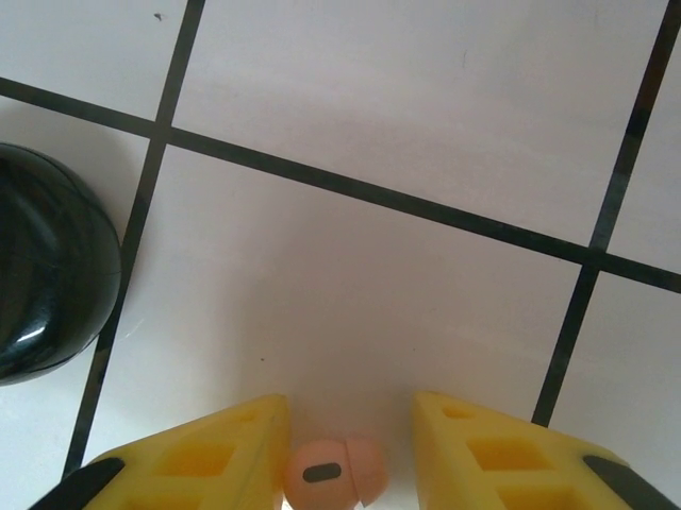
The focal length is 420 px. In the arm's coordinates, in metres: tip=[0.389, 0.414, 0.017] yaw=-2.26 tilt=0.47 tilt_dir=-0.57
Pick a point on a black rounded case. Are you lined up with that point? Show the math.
Black rounded case: at (43, 276)
Spot straight below the gripper: (349, 411)
Gap right in the image ≈ -0.057 m
Gap up in the image ≈ 0.033 m
Image right, in the arm's axes = (cos(yaw), sin(yaw)) = (cos(-2.26), sin(-2.26)) = (-0.636, -0.772)
Image up, in the arm's axes = (-sin(yaw), cos(yaw)) = (0.772, -0.636)
Move = gap right × image right + gap up × image up = -0.057 × (-0.636, -0.772) + 0.033 × (0.772, -0.636) = (0.062, 0.023) m
New position = tip + move = (0.389, 0.414) + (0.062, 0.023) = (0.451, 0.437) m
Length of the move = √(0.062² + 0.023²) = 0.066 m
Lined up (within 0.02 m)? 0.066 ≥ 0.02, so no
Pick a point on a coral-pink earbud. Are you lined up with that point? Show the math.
Coral-pink earbud: at (333, 473)
Spot straight below the gripper: (349, 411)
Gap right in the image ≈ -0.003 m
Gap up in the image ≈ -0.009 m
Image right, in the arm's axes = (cos(yaw), sin(yaw)) = (cos(-2.26), sin(-2.26)) = (-0.636, -0.772)
Image up, in the arm's axes = (-sin(yaw), cos(yaw)) = (0.772, -0.636)
Move = gap right × image right + gap up × image up = -0.003 × (-0.636, -0.772) + (-0.009) × (0.772, -0.636) = (-0.005, 0.008) m
New position = tip + move = (0.389, 0.414) + (-0.005, 0.008) = (0.384, 0.422) m
Length of the move = √((-0.005)² + 0.008²) = 0.009 m
Lined up (within 0.02 m)? 0.009 < 0.02, so yes
